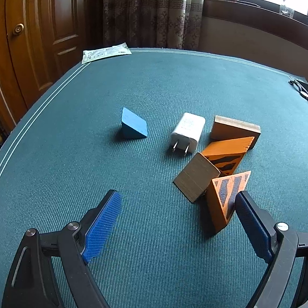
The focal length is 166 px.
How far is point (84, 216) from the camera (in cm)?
7.8
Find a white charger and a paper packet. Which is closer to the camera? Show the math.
White charger: at (188, 132), depth ~ 17.7 cm
Paper packet: at (105, 52), depth ~ 39.7 cm
Compare the depths: 17.7 < 39.7
Answer: white charger
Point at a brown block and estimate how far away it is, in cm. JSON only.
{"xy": [234, 129], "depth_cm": 18.5}
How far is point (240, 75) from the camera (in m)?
0.356
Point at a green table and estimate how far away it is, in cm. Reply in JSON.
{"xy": [149, 92], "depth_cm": 26.5}
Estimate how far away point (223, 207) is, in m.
0.115
